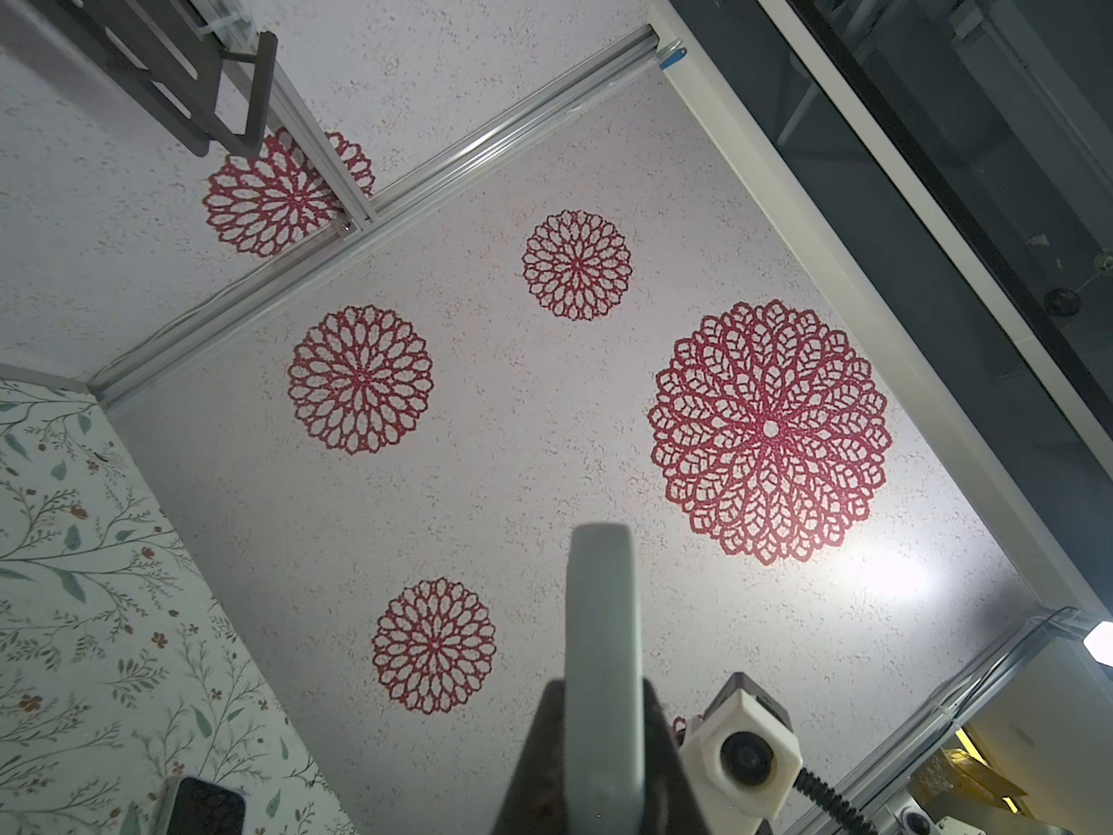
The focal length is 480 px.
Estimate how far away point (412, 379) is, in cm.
72.2
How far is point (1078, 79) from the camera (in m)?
1.612
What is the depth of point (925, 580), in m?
0.736
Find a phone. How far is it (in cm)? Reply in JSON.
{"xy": [199, 831], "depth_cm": 41.8}
